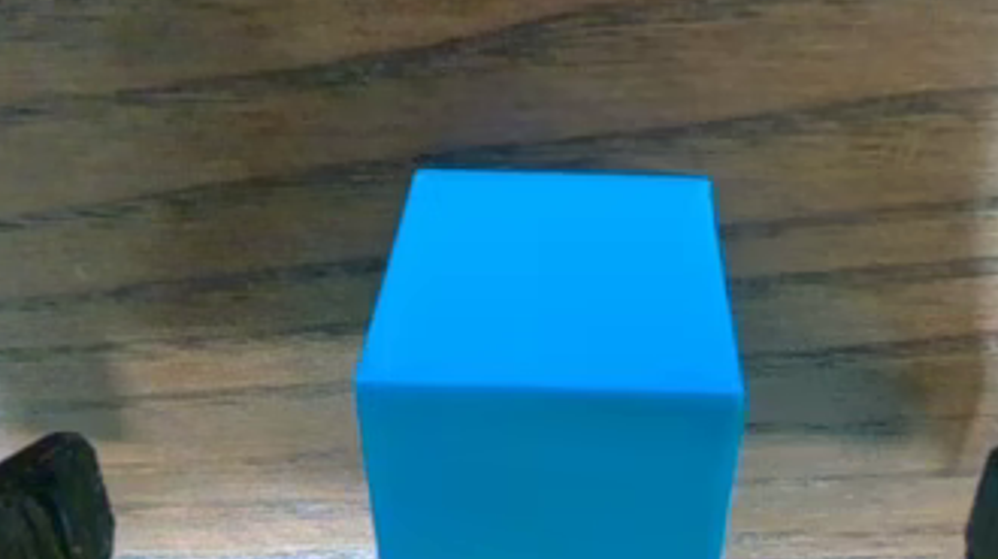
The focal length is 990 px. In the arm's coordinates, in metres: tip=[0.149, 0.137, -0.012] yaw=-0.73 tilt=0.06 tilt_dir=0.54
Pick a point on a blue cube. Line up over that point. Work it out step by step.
Blue cube: pixel (551, 391)
Where the gripper would land: (545, 449)
Error right in the picture ≈ 0.002 m
Error up in the picture ≈ 0.032 m
Picture right, in the arm's axes = (cos(yaw), sin(yaw)) = (cos(-0.73), sin(-0.73)) = (0.745, -0.667)
Picture up, in the arm's axes = (-sin(yaw), cos(yaw)) = (0.667, 0.745)
Move = error right · picture right + error up · picture up = 0.002 · (0.745, -0.667) + 0.032 · (0.667, 0.745) = (0.023, 0.023) m
Target = tip + move = (0.149, 0.137) + (0.023, 0.023) = (0.172, 0.160) m
Length of the move = √(0.023² + 0.023²) = 0.033 m
Already lined up (within 0.02 m)? 0.033 ≥ 0.02, so no
